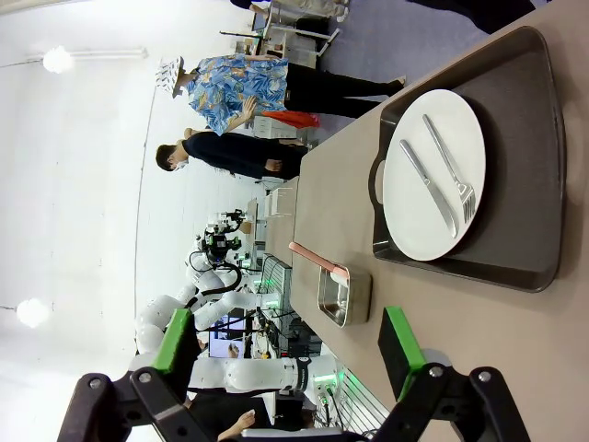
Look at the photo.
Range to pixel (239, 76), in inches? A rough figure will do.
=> ~74 inches
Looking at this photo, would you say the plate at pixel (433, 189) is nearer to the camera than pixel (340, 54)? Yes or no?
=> yes
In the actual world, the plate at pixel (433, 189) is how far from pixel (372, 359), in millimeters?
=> ~362 millimeters
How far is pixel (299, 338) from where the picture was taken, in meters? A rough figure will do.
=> ~2.49 meters
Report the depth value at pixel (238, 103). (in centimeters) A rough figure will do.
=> ~196 centimeters
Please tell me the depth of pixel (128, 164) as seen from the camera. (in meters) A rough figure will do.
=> ~3.76 meters
